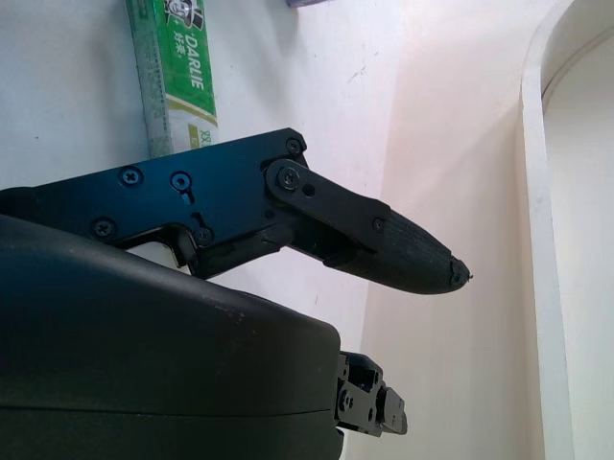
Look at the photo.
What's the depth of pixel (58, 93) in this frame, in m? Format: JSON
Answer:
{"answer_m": 0.165}
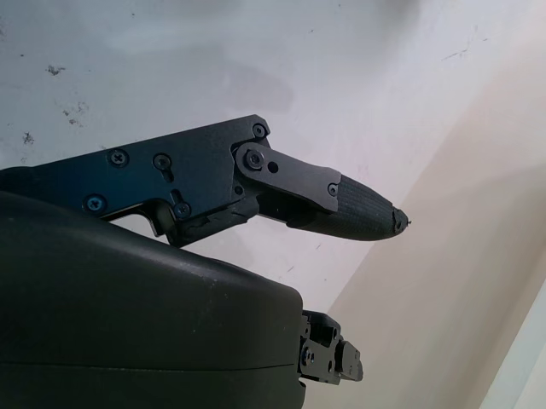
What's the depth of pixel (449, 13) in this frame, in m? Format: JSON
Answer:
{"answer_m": 0.354}
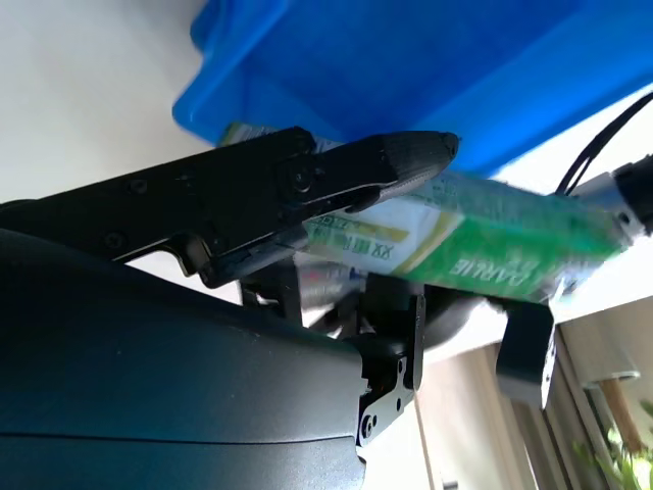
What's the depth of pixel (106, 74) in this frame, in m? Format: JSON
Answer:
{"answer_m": 0.231}
